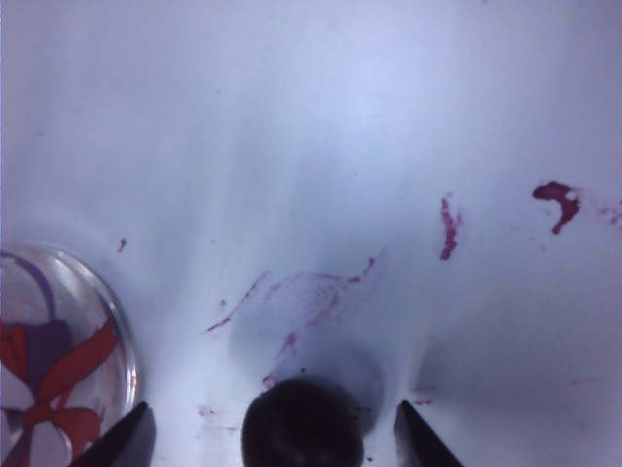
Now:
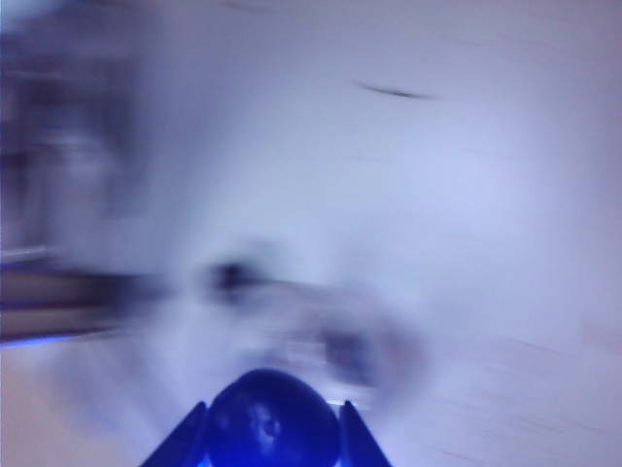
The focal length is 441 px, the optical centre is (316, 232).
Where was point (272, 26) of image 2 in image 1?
out of view
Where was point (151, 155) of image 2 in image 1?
out of view
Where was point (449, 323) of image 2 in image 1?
[196, 276]
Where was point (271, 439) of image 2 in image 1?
moved
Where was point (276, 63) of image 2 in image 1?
out of view
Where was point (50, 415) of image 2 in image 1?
out of view
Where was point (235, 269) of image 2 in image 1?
out of view
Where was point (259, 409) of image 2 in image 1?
moved
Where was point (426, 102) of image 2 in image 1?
out of view
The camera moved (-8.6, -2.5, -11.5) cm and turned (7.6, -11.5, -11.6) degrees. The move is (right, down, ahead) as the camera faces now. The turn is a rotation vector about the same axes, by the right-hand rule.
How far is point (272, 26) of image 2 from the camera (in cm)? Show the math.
Match in image 1: out of view, so can't triangulate
Estimated depth ≈ 31.3 cm
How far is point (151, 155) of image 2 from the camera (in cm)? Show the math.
Match in image 1: out of view, so can't triangulate
Estimated depth ≈ 35.2 cm
